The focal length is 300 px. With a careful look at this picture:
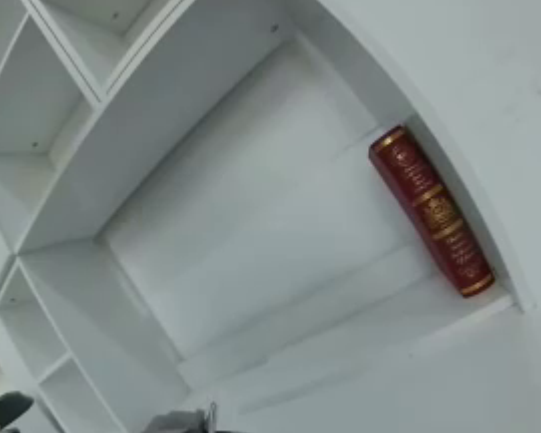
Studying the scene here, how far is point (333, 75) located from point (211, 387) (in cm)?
70.2

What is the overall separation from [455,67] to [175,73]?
14.58 inches

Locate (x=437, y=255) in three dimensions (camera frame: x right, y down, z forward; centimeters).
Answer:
(21.9, 4.4, 38.3)

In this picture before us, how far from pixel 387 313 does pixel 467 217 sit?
0.20 m

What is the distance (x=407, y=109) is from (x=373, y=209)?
10.20 inches

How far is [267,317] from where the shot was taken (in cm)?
61.6

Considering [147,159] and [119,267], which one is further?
[119,267]

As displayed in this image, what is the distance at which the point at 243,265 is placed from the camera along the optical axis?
2.118 feet

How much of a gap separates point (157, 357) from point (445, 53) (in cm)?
78.6

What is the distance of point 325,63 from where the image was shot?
0.55m

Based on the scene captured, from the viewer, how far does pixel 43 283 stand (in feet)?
1.74

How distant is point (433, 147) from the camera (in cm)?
31.8

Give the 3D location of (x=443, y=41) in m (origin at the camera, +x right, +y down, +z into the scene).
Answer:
(0.178, -0.180, 0.288)

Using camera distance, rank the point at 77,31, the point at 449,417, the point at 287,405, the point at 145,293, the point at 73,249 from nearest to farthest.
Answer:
the point at 449,417
the point at 287,405
the point at 77,31
the point at 73,249
the point at 145,293

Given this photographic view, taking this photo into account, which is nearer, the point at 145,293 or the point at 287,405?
the point at 287,405

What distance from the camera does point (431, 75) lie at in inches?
11.43

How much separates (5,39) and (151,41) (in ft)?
2.35

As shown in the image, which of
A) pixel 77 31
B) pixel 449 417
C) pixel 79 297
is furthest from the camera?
pixel 79 297

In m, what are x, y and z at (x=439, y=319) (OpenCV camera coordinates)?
(0.214, 0.118, 0.350)

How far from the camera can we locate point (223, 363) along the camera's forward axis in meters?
0.65

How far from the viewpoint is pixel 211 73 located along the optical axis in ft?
1.68

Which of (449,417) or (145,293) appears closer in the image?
(449,417)

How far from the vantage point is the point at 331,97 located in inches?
22.02
